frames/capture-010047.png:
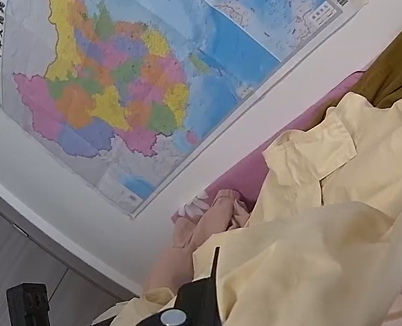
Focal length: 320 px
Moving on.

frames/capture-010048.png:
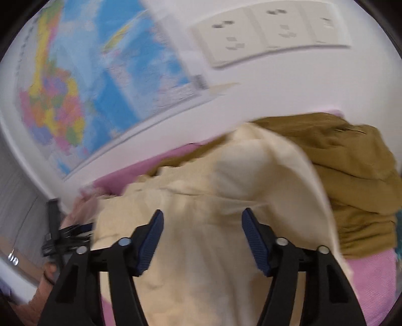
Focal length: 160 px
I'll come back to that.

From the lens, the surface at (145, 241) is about 76 mm away.
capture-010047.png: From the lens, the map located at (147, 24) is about 551 mm away.
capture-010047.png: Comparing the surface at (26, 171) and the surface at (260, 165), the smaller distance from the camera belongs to the surface at (260, 165).
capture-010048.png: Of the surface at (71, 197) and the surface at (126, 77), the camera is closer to the surface at (126, 77).
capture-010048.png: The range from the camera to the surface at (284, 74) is 183 mm.
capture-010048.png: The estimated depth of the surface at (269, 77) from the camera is 193 mm.
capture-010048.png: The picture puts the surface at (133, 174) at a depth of 381 mm.
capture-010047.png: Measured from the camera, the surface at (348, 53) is 448 mm away.
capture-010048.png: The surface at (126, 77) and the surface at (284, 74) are 270 mm apart.
